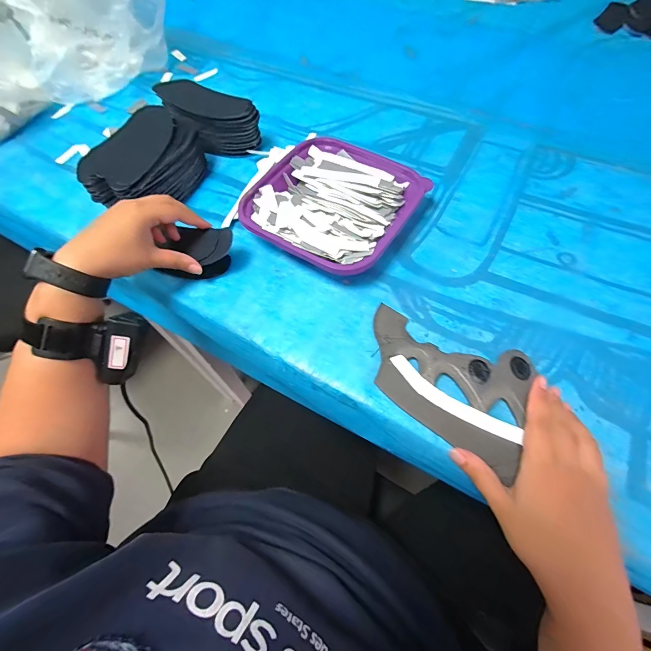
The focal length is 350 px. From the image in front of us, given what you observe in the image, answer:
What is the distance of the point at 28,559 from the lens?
20.4 cm

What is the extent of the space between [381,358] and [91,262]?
0.961 feet

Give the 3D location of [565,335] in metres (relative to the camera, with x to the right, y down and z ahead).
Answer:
(0.250, 0.010, 0.367)

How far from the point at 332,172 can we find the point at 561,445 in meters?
0.390

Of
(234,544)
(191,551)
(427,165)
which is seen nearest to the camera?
(191,551)

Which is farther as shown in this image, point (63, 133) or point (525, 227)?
point (63, 133)

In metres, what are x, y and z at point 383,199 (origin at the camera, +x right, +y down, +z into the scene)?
(0.072, -0.155, 0.434)

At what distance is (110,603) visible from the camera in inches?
8.41

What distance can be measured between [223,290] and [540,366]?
348 mm

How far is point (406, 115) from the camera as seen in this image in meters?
0.573

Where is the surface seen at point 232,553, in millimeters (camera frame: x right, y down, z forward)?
(-75, 186, 287)

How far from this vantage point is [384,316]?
382 mm

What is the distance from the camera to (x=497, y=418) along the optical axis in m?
0.322

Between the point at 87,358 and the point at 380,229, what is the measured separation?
1.118 ft

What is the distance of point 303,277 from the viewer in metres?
0.417

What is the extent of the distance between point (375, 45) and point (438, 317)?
65.0 centimetres

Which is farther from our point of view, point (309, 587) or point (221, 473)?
point (221, 473)

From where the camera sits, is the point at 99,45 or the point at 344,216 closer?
the point at 344,216

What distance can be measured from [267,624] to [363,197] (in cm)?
42.5

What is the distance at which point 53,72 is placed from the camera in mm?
596

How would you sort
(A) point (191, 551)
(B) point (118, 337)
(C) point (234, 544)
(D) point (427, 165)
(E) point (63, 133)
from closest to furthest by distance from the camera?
1. (A) point (191, 551)
2. (C) point (234, 544)
3. (B) point (118, 337)
4. (D) point (427, 165)
5. (E) point (63, 133)

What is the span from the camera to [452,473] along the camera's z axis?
0.311 meters

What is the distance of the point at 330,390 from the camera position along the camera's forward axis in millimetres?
351
